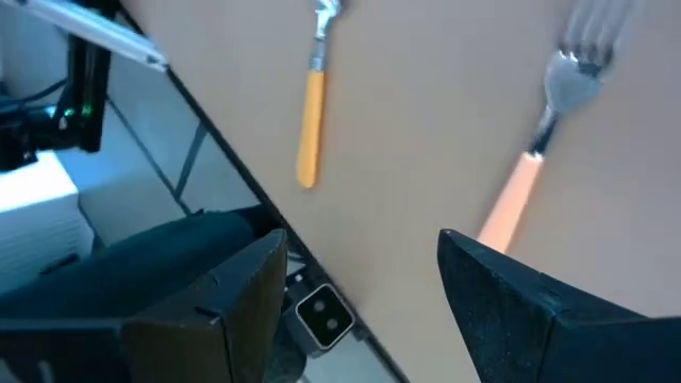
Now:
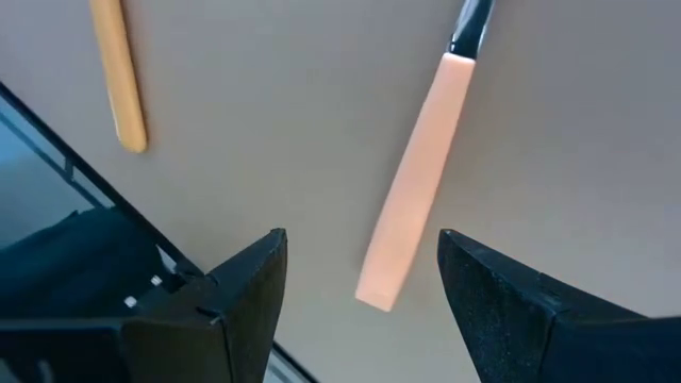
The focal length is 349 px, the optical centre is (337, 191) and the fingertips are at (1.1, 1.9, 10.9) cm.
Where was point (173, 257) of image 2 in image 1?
[307, 263]
